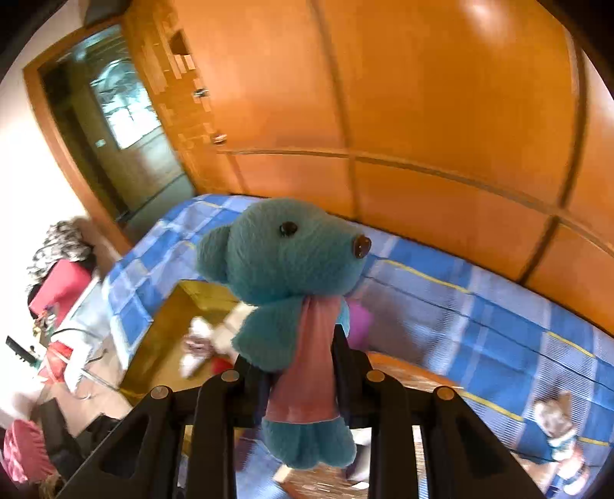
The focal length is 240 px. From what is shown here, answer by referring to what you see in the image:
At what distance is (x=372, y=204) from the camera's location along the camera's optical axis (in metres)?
0.446

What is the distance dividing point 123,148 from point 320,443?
3772 mm

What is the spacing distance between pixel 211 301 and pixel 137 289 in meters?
0.296

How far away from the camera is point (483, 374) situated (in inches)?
9.18

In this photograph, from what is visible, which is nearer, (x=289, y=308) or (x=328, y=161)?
(x=289, y=308)

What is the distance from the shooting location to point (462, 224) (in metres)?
0.334

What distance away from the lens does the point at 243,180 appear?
2.206 ft

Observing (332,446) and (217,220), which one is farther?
(217,220)

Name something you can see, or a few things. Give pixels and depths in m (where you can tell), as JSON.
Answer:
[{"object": "checked bedspread", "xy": [480, 307], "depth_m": 0.297}, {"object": "blue teddy bear", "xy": [292, 269], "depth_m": 0.094}, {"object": "grey-white plush", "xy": [557, 434]}]

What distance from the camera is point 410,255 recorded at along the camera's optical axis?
401 mm

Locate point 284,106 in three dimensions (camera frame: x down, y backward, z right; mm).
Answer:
(-316, -382, -35)

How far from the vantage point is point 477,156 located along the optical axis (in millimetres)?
238

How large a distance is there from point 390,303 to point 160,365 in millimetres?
439

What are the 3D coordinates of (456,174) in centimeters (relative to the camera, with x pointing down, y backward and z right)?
(-14.4, -28.2, 23.6)

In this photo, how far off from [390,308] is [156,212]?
329.1 centimetres

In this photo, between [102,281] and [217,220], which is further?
[102,281]

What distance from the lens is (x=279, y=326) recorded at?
0.092 meters

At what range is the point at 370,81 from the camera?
0.256 m
